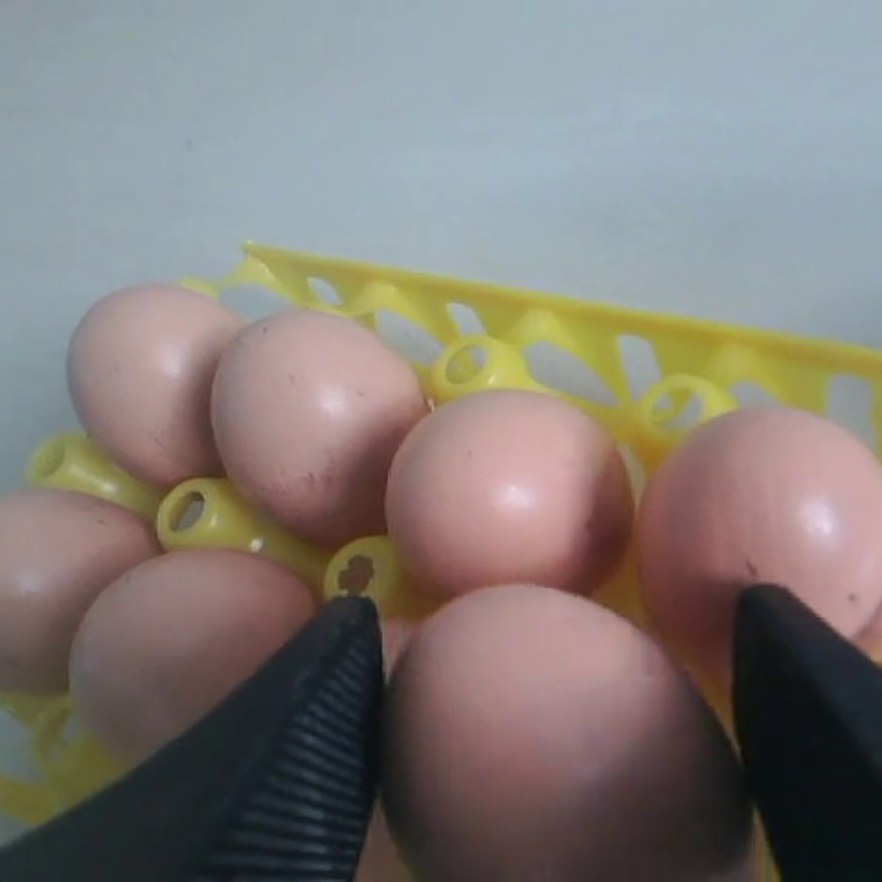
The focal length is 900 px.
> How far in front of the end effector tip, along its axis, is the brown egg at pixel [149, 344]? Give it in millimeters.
86 millimeters
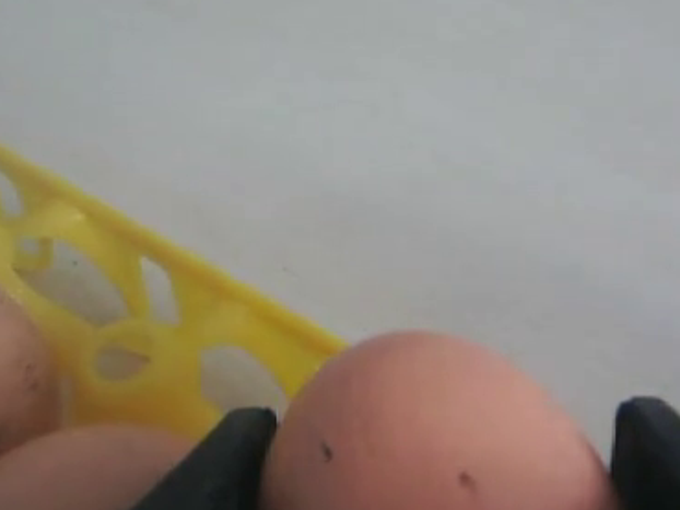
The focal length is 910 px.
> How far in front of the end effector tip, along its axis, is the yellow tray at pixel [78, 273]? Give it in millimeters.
90 millimeters
